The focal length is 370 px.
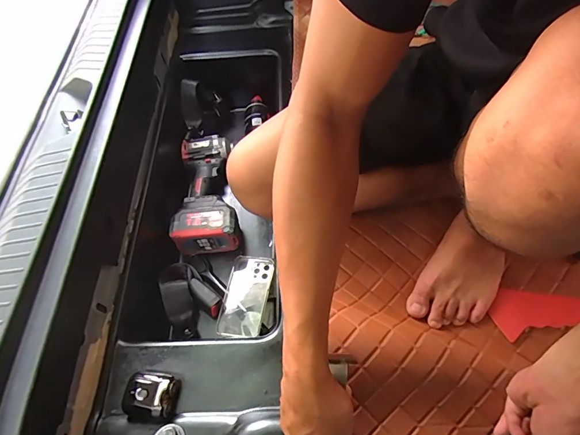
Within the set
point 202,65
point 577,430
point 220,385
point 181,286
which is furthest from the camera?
point 202,65

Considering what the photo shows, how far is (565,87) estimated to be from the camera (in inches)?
6.93

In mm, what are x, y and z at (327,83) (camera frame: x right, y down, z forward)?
(31, -111, 312)

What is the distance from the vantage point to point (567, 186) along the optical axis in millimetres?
184

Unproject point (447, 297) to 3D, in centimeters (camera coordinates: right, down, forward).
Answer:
(22.4, 11.4, 53.1)

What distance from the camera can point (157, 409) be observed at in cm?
48.1

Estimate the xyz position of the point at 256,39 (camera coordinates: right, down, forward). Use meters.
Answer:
(-0.078, -0.420, 0.886)

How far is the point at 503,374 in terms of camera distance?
1.515 feet

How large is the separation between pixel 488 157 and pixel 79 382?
53.8 centimetres

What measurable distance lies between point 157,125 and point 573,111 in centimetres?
74.4

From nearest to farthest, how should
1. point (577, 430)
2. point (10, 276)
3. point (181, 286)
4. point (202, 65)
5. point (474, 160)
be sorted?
1. point (474, 160)
2. point (577, 430)
3. point (10, 276)
4. point (181, 286)
5. point (202, 65)

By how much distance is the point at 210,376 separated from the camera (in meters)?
0.51

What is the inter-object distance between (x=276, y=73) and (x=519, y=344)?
2.410 feet

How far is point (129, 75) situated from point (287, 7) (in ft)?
1.55

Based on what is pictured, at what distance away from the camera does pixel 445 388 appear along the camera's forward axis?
0.46m

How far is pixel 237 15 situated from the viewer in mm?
929

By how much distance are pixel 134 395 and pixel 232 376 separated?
0.13 metres

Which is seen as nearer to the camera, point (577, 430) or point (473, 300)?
point (577, 430)

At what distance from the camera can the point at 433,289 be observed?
538 millimetres

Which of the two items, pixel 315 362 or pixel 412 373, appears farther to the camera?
pixel 412 373

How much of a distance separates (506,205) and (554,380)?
0.25 meters

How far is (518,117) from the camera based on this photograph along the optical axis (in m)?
0.19

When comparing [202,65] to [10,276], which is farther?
[202,65]
